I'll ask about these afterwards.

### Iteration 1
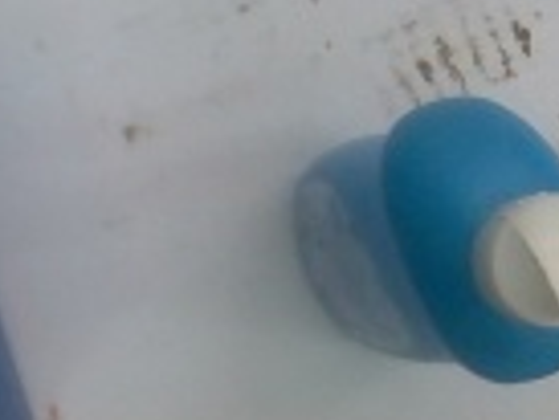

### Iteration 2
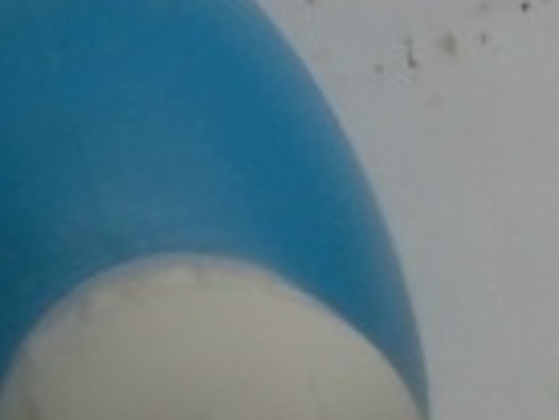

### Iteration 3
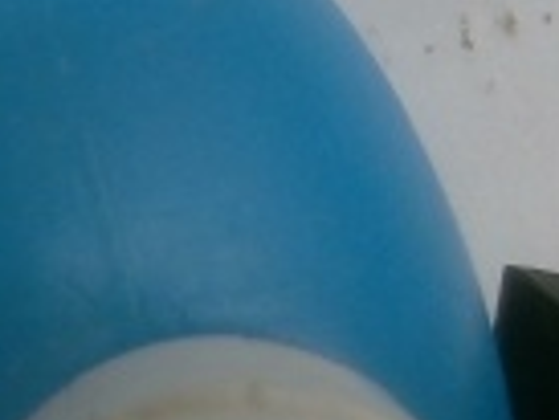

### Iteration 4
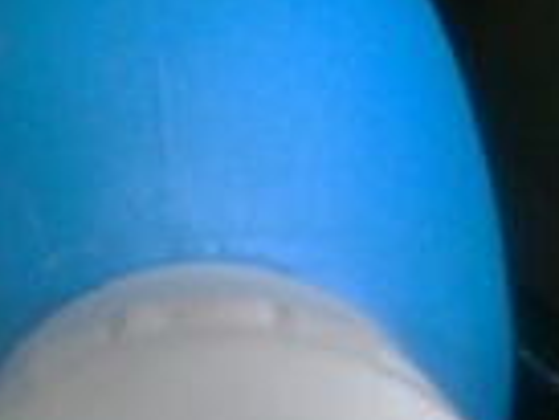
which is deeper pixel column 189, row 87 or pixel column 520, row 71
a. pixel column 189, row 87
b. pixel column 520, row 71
b. pixel column 520, row 71
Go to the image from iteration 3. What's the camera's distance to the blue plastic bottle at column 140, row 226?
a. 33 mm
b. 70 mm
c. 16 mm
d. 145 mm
b. 70 mm
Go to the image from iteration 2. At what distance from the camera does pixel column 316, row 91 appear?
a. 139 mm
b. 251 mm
b. 251 mm
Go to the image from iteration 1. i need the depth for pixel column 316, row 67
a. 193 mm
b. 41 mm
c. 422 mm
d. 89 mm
c. 422 mm
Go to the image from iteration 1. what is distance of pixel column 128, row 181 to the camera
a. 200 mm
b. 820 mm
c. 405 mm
c. 405 mm
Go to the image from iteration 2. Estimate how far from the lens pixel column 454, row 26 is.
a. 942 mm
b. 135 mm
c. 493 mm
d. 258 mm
d. 258 mm
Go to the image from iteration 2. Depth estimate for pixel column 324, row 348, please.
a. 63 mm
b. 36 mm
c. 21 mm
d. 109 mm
a. 63 mm
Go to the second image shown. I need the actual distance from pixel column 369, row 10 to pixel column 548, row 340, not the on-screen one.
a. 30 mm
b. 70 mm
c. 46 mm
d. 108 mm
d. 108 mm
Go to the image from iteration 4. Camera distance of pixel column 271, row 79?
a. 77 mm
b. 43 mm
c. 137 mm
a. 77 mm
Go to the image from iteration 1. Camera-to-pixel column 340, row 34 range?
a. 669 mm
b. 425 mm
b. 425 mm
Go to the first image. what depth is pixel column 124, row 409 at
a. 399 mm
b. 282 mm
a. 399 mm
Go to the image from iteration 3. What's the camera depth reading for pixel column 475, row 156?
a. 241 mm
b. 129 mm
a. 241 mm
